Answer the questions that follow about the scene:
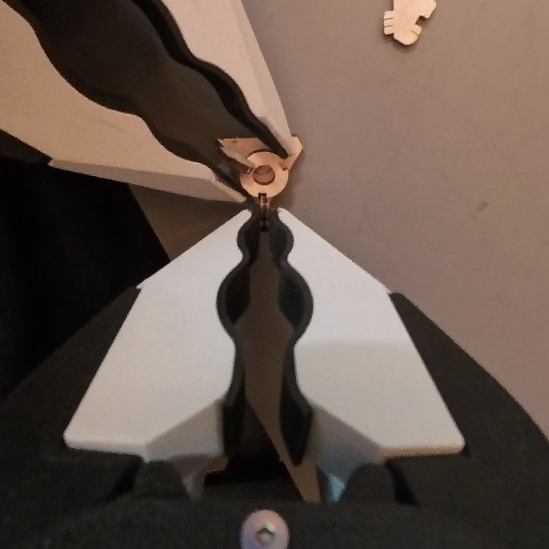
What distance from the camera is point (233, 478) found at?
1.101ft

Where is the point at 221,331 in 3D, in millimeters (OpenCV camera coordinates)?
(-11, 11, 84)

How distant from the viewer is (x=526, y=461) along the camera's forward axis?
2.54 inches

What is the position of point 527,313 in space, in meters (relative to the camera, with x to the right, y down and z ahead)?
(0.097, 0.014, 0.165)

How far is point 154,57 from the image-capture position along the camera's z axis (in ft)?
0.494

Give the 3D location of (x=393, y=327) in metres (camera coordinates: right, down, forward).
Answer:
(0.024, 0.010, 0.087)

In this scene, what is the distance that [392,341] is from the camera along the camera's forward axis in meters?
0.083

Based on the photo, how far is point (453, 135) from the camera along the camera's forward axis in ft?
0.466

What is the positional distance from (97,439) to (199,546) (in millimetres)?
25

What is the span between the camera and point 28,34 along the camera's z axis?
0.289 feet

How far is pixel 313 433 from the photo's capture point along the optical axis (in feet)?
0.241

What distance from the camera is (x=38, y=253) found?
0.570ft

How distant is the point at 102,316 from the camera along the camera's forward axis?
8.8cm
